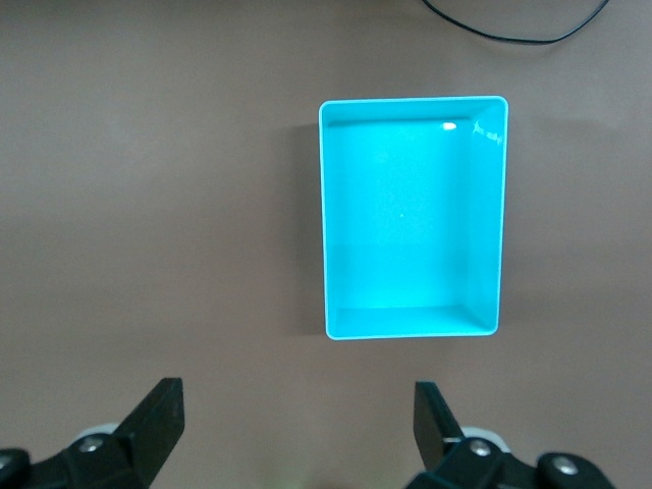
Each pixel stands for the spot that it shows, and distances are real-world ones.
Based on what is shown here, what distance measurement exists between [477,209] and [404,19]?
299 millimetres

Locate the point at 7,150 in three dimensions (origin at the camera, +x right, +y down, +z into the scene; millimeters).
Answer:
(-498, -149, 607)

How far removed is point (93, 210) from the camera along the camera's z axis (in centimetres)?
62.2

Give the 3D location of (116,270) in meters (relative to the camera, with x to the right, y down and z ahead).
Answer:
(-0.345, 0.040, 0.638)

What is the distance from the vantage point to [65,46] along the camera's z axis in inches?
22.87

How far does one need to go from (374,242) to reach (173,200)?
324mm

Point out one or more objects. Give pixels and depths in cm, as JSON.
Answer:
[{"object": "blue box", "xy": [413, 323], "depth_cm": 58.2}]

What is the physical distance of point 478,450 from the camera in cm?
10.2

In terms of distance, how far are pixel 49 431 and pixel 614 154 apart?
104.8 centimetres

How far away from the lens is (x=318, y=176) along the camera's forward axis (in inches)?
24.10

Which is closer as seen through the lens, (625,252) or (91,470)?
(91,470)

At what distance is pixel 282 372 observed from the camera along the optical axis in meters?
0.667

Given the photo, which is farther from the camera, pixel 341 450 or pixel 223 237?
pixel 341 450

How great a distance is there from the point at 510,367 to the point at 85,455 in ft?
2.270

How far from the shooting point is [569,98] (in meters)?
0.591

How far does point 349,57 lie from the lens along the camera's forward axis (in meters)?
0.582

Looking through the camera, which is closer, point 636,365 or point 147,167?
point 147,167

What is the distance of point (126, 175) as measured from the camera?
24.13 inches
